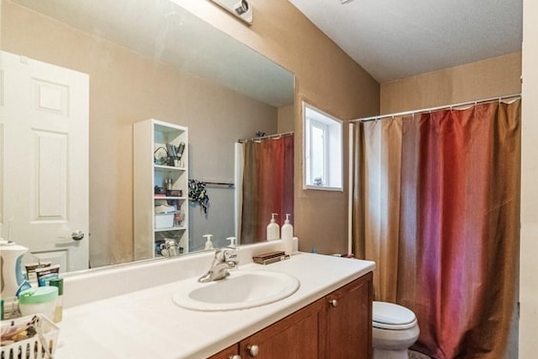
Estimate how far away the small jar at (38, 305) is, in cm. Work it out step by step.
Edge pixels: (18, 297), (59, 297)
Actual size ≈ 10.9 cm
Size in pixels = 59 - 18 = 41 px
Focal length ≈ 270 px
Depth = focal length · actual size / size in pixels = 270 · 10.9 / 41 = 71.8 cm
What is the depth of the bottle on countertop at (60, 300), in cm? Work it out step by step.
Edge pixels: (56, 277), (56, 322)
Actual size ≈ 13.0 cm
Size in pixels = 322 - 277 = 45 px
Depth = focal length · actual size / size in pixels = 270 · 13.0 / 45 = 78.0 cm
